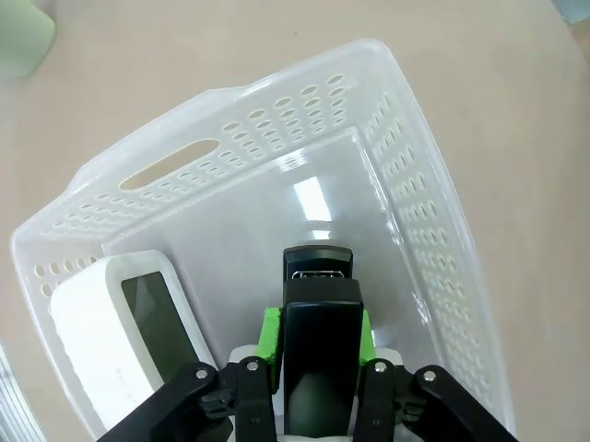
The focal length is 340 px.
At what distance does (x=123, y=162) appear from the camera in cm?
12.0

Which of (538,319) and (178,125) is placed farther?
(538,319)

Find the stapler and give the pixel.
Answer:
(318, 277)

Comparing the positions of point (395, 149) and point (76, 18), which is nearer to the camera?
point (395, 149)

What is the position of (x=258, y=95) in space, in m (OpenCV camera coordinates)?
(-0.011, -0.048, 0.111)

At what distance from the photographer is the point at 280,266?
0.617 feet

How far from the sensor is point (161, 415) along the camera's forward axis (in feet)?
0.25

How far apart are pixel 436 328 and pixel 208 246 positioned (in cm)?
14.0

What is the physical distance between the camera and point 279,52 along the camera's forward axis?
0.19 m

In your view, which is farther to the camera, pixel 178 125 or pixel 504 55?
pixel 504 55

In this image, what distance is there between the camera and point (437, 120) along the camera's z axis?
0.17 meters

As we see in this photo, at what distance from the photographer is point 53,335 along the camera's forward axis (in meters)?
0.14

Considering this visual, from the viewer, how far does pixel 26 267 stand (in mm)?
142

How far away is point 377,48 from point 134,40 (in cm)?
21.8

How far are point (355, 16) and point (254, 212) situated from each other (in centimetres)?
13.8

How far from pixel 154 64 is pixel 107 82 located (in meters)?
0.05

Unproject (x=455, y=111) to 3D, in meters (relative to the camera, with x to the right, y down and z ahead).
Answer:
(0.094, -0.068, 0.167)

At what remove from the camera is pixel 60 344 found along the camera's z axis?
14.4 centimetres
